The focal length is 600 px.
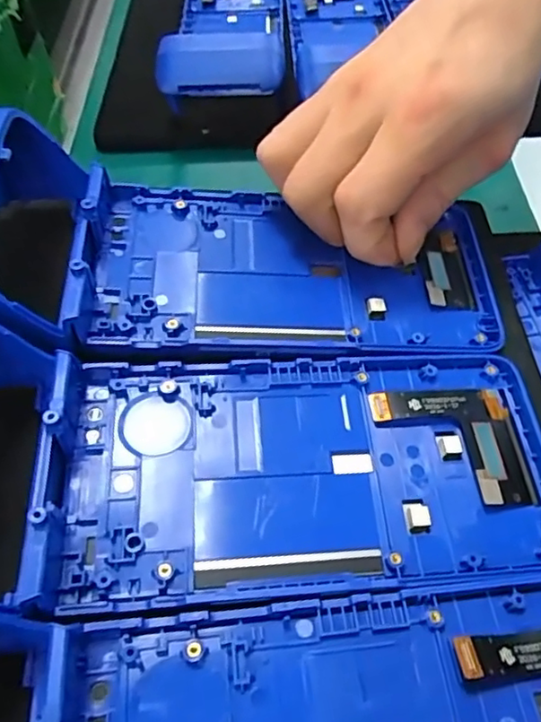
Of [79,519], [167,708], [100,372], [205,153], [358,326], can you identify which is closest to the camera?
[167,708]

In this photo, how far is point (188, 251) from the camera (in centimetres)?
24.6

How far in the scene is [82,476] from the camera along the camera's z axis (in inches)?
7.70

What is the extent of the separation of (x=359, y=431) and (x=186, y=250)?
103 millimetres

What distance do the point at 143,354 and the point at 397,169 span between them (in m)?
0.112

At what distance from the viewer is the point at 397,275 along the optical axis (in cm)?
25.0

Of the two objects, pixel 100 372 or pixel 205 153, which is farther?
pixel 205 153

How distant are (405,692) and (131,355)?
0.136m

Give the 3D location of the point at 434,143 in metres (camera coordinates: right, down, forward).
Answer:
(0.057, -0.076, 0.203)

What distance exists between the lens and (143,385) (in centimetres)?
21.2

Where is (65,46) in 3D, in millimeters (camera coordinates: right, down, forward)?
(-169, -262, 493)

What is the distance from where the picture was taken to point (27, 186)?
0.252 m

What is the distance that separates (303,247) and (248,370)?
0.224 ft

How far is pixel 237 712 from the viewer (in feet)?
0.532

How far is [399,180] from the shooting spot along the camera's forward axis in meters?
0.209

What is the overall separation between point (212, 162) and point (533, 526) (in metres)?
0.305

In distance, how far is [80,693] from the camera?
0.536ft

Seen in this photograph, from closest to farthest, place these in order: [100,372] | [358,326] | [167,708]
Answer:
[167,708], [100,372], [358,326]

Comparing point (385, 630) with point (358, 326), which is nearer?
point (385, 630)

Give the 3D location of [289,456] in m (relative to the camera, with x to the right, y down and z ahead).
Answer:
(0.007, 0.032, 0.203)

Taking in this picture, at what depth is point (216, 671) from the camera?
16.6 centimetres

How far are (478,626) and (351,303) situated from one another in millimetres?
123

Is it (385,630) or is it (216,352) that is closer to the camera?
(385,630)
